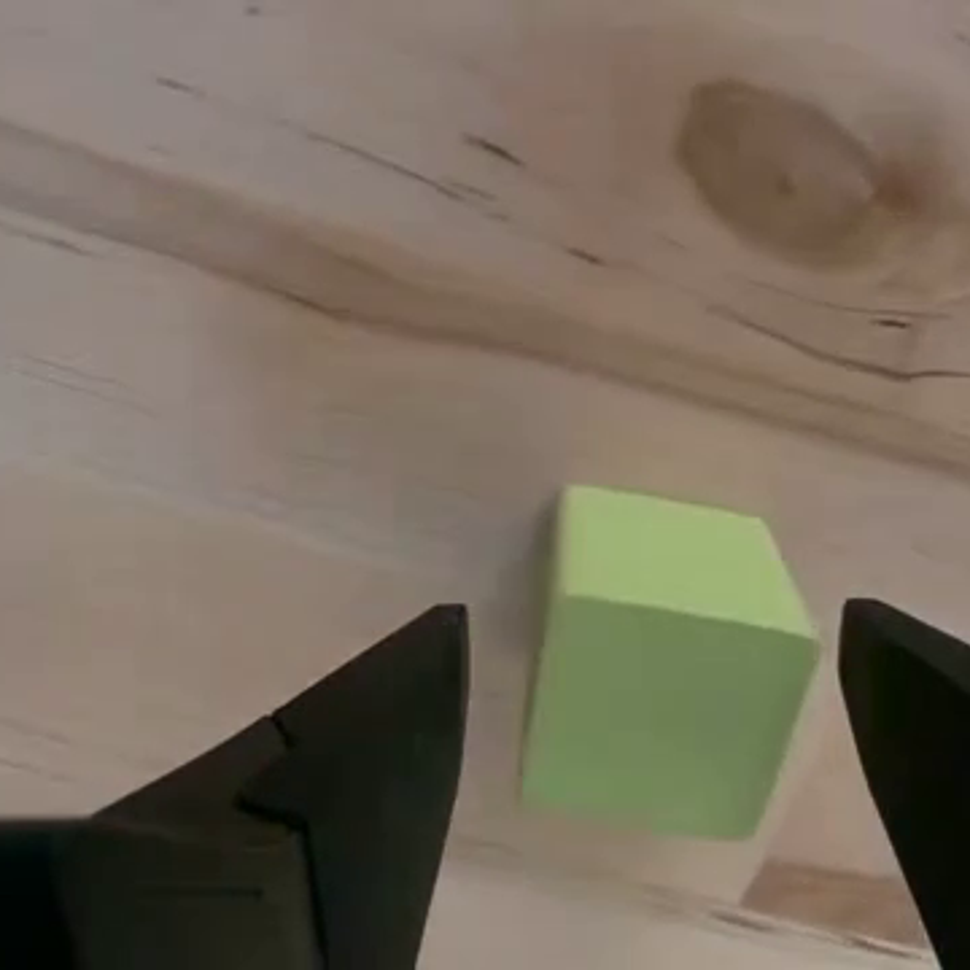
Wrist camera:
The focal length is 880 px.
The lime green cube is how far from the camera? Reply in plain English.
The lime green cube sits about 3.7 inches away.
